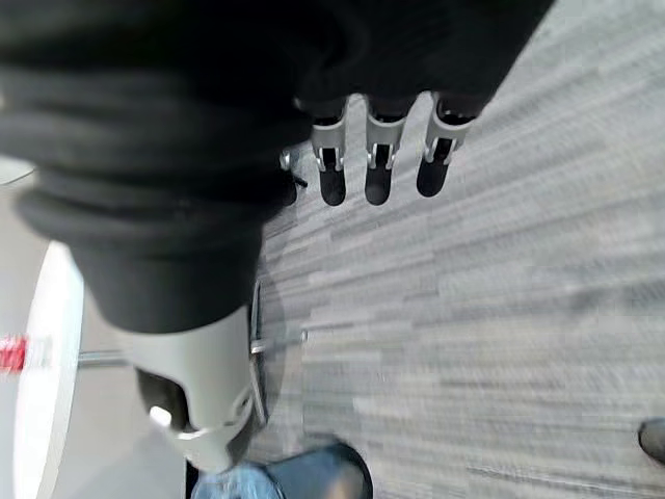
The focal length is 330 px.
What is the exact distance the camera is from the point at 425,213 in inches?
29.64

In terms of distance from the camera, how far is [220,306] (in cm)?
6.9

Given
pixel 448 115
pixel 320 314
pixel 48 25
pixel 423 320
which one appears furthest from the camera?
pixel 320 314

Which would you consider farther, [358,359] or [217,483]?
[358,359]

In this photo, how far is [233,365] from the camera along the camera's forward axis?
0.280 feet

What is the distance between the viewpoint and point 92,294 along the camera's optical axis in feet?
0.22

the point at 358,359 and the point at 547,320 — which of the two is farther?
the point at 358,359

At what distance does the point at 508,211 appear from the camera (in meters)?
0.64

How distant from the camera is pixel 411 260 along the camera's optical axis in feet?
2.51

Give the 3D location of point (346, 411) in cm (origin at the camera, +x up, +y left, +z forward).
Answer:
(-37.9, -7.6, 85.1)

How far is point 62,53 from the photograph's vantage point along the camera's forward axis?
0.123 feet

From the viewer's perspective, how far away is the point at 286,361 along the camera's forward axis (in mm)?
1039

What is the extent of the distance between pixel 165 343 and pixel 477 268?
0.69m

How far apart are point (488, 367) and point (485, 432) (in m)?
0.12

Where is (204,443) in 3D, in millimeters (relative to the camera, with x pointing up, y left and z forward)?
(-55, 35, 101)

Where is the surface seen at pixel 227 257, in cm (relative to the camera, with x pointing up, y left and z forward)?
(0.1, 1.7, 6.3)

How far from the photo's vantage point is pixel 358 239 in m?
0.88

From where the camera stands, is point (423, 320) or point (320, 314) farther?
point (320, 314)

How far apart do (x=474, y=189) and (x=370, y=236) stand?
10.53 inches

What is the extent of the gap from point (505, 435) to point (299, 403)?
55.9cm

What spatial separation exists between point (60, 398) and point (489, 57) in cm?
65.8

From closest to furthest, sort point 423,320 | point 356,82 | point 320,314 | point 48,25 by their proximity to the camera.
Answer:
point 48,25 < point 356,82 < point 423,320 < point 320,314

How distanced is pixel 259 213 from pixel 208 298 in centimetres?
2.0
